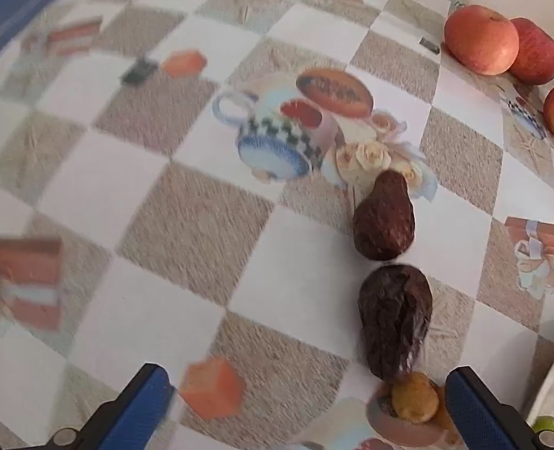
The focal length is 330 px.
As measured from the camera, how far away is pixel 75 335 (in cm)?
14.0

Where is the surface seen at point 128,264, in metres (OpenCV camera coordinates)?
(-0.076, 0.018, 0.156)

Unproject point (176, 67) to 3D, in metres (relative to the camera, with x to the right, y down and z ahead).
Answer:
(-0.070, -0.110, 0.203)

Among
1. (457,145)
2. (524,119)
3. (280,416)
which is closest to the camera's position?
(280,416)

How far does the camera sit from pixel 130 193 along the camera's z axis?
0.559ft

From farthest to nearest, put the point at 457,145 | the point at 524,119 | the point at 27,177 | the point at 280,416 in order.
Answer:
the point at 524,119
the point at 457,145
the point at 27,177
the point at 280,416

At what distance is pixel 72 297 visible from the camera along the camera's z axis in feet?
0.480

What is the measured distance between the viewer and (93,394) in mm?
130

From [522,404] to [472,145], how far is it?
186mm

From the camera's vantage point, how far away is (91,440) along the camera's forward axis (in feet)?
0.193

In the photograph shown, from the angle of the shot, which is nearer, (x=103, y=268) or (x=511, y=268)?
(x=103, y=268)

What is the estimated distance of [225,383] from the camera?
5.56 inches

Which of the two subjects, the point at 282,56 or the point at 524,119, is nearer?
the point at 282,56

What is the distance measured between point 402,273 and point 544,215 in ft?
0.539

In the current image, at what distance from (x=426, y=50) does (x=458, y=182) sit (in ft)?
0.446

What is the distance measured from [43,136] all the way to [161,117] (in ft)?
0.283

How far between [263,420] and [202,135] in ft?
0.514

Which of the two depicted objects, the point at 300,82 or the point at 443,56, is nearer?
the point at 300,82

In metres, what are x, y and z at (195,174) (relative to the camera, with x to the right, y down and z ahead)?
(-0.045, -0.028, 0.178)

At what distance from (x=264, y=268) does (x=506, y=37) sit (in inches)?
10.99

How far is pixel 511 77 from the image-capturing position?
26.7cm

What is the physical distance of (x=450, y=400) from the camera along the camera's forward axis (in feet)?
0.290

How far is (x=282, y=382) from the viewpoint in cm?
14.5
